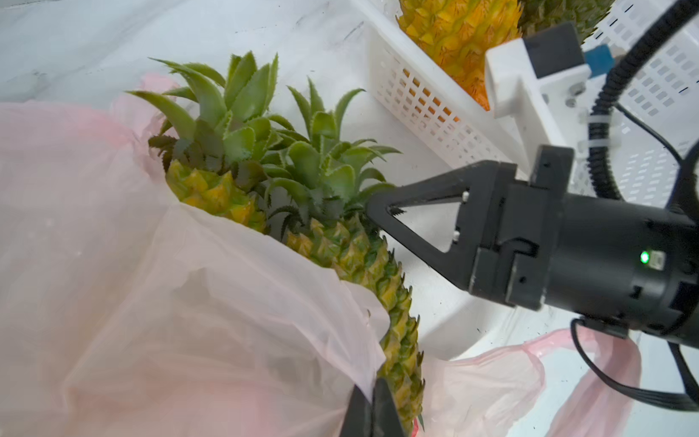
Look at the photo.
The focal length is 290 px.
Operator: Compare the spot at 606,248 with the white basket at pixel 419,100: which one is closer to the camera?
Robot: spot at 606,248
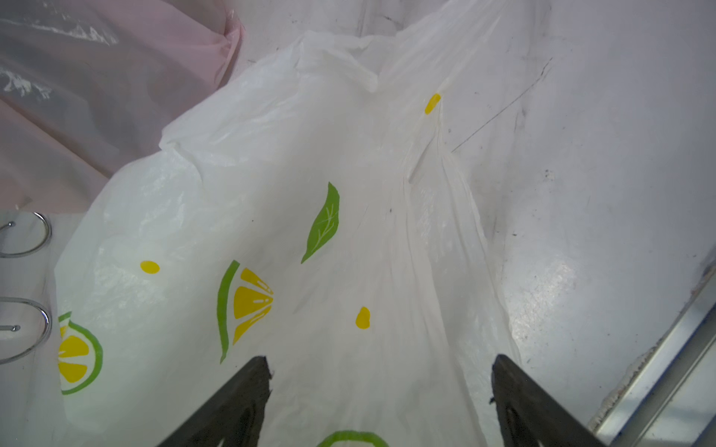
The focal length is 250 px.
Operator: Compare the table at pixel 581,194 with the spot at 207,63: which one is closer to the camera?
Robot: table at pixel 581,194
